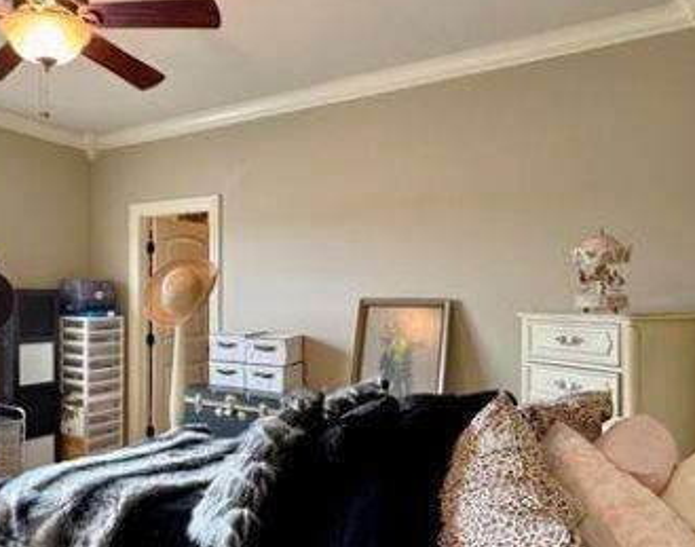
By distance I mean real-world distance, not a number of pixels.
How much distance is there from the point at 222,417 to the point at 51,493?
7.25 ft

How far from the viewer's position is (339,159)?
13.1 ft

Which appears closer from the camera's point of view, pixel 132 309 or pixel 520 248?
pixel 520 248

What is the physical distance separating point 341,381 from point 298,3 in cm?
214

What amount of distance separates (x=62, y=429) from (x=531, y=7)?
12.7 feet

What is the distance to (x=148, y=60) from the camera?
3.37 m

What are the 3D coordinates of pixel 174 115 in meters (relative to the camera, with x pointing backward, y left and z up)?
(-4.35, 1.24, 1.11)

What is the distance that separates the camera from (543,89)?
11.5 ft

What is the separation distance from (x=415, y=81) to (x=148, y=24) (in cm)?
195

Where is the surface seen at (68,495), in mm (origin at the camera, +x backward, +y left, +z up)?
(-1593, 777, -621)

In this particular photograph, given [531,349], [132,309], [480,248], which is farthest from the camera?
[132,309]

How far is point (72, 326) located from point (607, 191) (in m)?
3.45

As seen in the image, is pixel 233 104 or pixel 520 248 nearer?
pixel 520 248

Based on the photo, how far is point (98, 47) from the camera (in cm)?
234

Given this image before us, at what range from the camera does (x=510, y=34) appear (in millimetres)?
3358

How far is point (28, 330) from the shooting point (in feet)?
13.0

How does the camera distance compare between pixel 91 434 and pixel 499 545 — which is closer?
pixel 499 545

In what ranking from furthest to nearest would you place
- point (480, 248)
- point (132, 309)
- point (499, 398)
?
point (132, 309) → point (480, 248) → point (499, 398)

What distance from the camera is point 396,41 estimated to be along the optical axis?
3338mm

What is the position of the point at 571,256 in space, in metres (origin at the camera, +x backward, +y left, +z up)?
(-3.29, -1.06, 0.06)

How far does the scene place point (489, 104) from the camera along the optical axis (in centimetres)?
362

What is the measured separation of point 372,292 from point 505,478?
2.68 m

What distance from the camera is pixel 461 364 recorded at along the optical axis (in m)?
3.59
